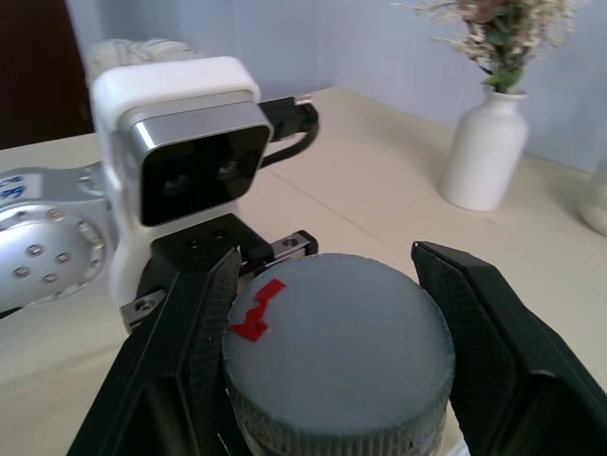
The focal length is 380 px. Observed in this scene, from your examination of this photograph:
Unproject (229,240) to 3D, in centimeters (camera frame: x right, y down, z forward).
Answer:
(-2.4, 0.6, 13.9)

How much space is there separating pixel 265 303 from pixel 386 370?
29 millimetres

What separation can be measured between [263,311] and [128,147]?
0.202ft

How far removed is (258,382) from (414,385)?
28 millimetres

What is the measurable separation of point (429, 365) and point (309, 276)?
3.2 cm

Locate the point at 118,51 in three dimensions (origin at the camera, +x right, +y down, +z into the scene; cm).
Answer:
(-47.4, -45.7, 99.9)

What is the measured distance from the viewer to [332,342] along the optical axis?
0.074 metres

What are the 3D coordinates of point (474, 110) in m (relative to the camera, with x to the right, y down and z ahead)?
(0.223, -0.140, 0.466)

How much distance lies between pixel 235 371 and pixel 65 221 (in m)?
0.131

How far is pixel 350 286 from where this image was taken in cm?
8.5

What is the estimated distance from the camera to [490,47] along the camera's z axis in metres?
0.392

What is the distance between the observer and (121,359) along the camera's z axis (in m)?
0.062

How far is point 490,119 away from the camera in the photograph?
448 mm

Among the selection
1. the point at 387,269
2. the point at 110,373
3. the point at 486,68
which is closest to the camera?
the point at 110,373

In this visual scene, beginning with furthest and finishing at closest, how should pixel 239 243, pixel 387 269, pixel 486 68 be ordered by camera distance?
pixel 486 68, pixel 239 243, pixel 387 269

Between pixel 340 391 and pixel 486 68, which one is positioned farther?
pixel 486 68

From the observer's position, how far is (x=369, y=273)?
0.089m

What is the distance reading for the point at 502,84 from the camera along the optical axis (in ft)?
1.404

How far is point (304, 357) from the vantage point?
0.235 feet

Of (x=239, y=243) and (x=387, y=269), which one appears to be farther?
(x=239, y=243)

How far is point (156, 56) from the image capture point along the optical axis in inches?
39.80

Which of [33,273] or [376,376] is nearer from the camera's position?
[376,376]

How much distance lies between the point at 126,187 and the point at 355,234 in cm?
33.7
